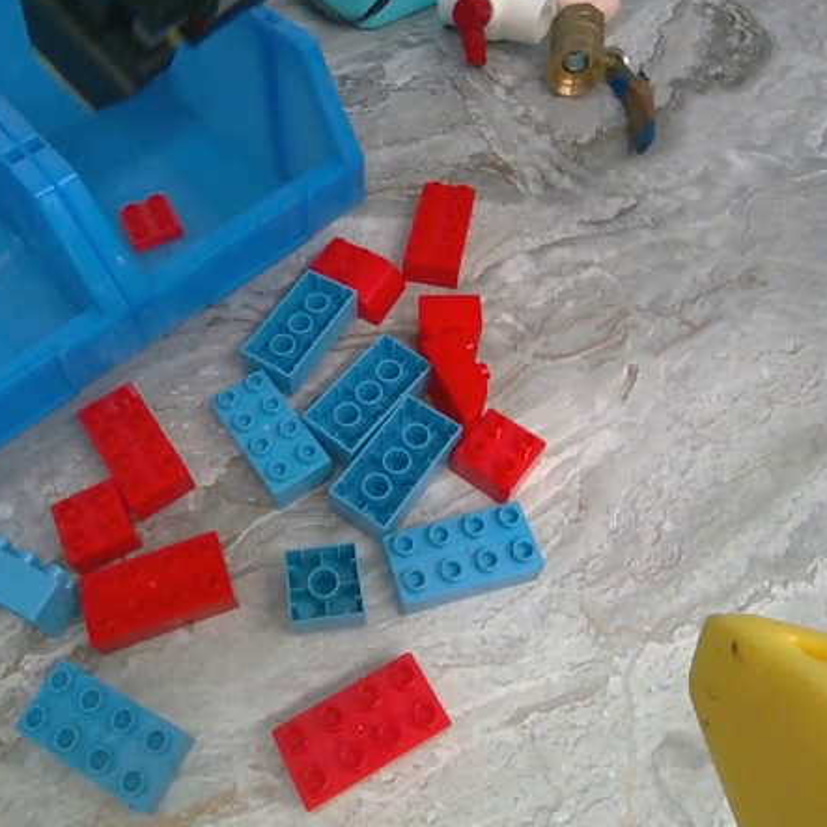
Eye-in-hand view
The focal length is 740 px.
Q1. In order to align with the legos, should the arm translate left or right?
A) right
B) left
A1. A) right

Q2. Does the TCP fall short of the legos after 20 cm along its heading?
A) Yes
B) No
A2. A) Yes

